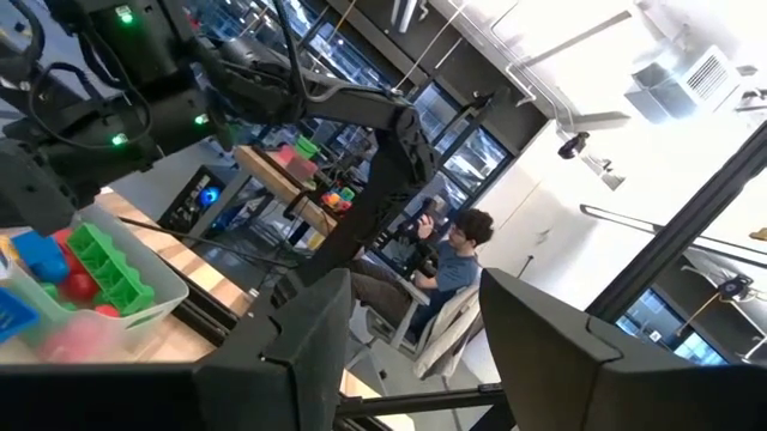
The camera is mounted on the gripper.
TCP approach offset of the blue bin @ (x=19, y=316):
0.195 m.
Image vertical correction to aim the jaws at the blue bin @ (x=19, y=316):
Down.
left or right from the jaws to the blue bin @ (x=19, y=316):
Left.
